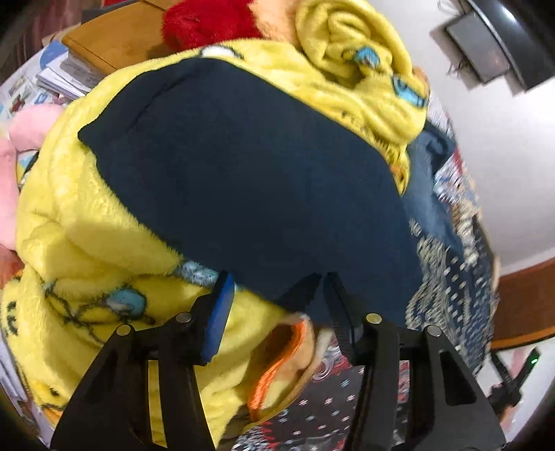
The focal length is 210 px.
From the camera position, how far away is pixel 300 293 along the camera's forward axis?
118 mm

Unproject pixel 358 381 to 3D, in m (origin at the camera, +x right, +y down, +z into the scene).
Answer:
(0.065, 0.129, 0.129)

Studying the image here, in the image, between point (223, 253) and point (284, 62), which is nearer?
point (223, 253)

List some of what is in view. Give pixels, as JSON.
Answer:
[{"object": "fluffy yellow blanket", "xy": [86, 250]}, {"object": "red plush toy", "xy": [207, 20]}]

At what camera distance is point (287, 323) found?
12.2 cm

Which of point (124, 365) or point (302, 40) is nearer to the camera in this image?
point (124, 365)

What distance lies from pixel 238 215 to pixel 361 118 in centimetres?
14.7

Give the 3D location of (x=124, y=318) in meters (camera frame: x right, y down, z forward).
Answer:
(-0.080, 0.050, 0.081)

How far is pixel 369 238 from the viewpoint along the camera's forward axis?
0.415ft

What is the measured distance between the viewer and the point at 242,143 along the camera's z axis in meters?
0.102

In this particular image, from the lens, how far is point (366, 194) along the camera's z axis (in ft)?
0.410

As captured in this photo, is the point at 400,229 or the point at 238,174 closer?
the point at 238,174

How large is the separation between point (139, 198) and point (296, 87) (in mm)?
152

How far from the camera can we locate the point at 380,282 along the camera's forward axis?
134mm

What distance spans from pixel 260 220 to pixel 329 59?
0.199m

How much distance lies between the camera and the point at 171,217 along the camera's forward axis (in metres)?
0.094

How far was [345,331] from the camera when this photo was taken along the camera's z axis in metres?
0.072

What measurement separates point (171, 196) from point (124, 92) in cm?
8.4
